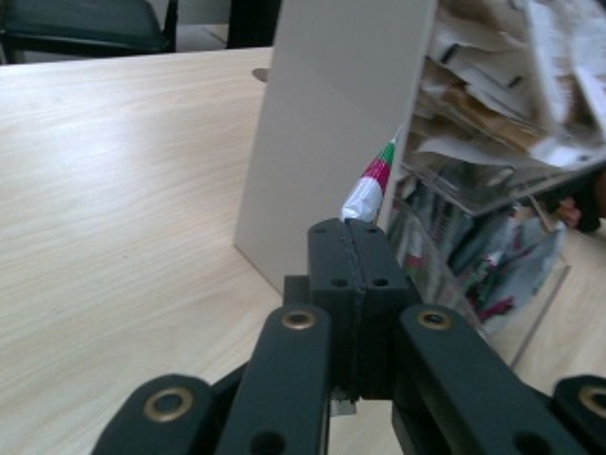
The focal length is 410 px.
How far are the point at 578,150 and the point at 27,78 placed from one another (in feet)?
1.483

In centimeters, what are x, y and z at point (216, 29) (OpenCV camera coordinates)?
(-46.1, -105.9, 219.2)

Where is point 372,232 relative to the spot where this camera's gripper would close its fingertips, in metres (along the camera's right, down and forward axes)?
(0.010, -0.006, 0.002)

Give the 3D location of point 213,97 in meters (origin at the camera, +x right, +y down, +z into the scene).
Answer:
(-0.103, -0.148, 0.469)

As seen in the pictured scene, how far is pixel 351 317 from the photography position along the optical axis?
82 mm

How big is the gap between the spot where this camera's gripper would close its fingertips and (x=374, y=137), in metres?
0.094

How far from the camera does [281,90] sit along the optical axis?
0.732ft

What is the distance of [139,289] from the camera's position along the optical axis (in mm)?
261

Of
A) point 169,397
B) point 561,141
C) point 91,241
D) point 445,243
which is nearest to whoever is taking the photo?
point 169,397

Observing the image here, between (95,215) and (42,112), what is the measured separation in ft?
0.459

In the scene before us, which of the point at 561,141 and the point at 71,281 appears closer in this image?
the point at 561,141

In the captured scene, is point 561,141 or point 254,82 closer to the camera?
point 561,141

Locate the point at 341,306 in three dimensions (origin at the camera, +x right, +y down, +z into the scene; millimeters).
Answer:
(8, 16, 81)

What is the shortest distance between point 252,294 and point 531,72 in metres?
0.204

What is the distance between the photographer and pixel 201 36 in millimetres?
2064

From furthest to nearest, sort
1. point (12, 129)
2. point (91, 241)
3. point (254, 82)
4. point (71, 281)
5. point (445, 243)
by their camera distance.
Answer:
point (254, 82) → point (12, 129) → point (91, 241) → point (71, 281) → point (445, 243)

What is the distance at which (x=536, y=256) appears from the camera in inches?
8.73

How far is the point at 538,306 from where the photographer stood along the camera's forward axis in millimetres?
356

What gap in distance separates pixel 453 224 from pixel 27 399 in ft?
0.758

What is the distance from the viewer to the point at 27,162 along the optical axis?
0.314 m

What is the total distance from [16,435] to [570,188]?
0.479 metres

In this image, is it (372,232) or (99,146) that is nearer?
(372,232)

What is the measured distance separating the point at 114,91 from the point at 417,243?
1.187ft

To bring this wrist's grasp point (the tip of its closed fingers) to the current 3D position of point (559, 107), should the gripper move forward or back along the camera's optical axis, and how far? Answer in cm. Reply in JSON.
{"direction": "forward", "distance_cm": 3.6}

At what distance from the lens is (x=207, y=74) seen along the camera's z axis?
1.659 ft

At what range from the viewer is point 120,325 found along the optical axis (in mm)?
240

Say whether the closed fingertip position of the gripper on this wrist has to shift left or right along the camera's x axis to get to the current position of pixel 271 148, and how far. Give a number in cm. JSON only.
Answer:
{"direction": "left", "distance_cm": 2.8}
